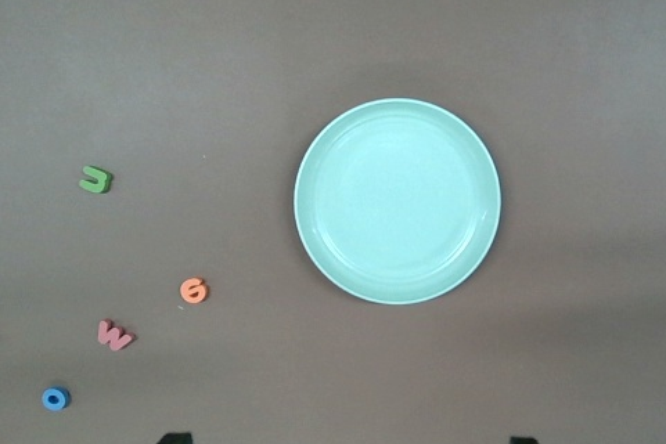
1. check: width of the blue plate located at (398,195) < 30 cm?
yes
